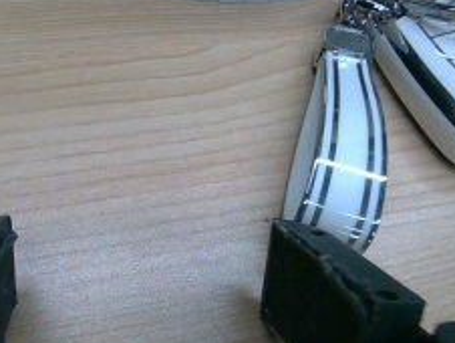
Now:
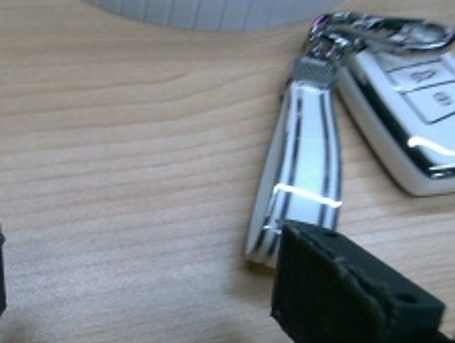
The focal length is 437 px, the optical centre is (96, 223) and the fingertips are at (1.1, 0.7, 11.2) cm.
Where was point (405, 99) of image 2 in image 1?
[453, 66]
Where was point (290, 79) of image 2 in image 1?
[324, 49]
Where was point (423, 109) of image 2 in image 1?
out of view
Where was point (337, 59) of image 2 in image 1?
[374, 27]
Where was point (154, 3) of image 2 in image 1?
out of view
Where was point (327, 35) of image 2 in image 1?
[363, 1]
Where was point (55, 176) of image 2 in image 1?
[77, 153]
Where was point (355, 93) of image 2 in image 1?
[396, 62]
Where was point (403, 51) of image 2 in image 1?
[450, 14]
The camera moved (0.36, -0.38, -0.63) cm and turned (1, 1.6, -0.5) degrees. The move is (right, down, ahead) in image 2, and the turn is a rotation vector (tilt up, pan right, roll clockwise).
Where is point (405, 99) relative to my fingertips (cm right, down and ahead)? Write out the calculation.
Same point in image 1: (453, 66)
Lens distortion: small
Corrected for the turn = (453, 66) rotated by (-1, -1.6, 0.5) degrees = (432, 81)
Parallax in x = 432 - 405 = 27 px
Pixels from centre = 432 - 96 = 336 px
Depth = (focal length * move right - pixels from centre * move ahead) / parallax = (437 * 0.36 - 336 * (-0.63)) / 27 = (157.32 - (-211.68)) / 27 = 369 / 27 = 13.7 cm
Right of the camera = (x - centre x) * depth / focal length = (405 - 96) * 13.7 / 437 = 9.7 cm
Down from the camera = (y - centre y) * depth / focal length = (99 - 223) * 13.7 / 437 = -3.9 cm
Offset = (right, down, depth) - fingertips = (9.7, -3.9, 13.7) - (1.1, 0.7, 11.2) = (8.6, -4.6, 2.5) cm
Between the fingers? no
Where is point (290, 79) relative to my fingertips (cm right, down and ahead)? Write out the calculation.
Same point in image 1: (324, 49)
Lens distortion: small
Corrected for the turn = (324, 49) rotated by (-1, -1.6, 0.5) degrees = (309, 62)
Parallax in x = 309 - 290 = 19 px
Pixels from centre = 309 - 96 = 213 px
Depth = (focal length * move right - pixels from centre * move ahead) / parallax = (437 * 0.36 - 213 * (-0.63)) / 19 = (157.32 - (-134.19)) / 19 = 291.51 / 19 = 15.3 cm
Right of the camera = (x - centre x) * depth / focal length = (290 - 96) * 15.3 / 437 = 6.8 cm
Down from the camera = (y - centre y) * depth / focal length = (79 - 223) * 15.3 / 437 = -5.0 cm
Offset = (right, down, depth) - fingertips = (6.8, -5.0, 15.3) - (1.1, 0.7, 11.2) = (5.7, -5.7, 4.1) cm
Between the fingers? no
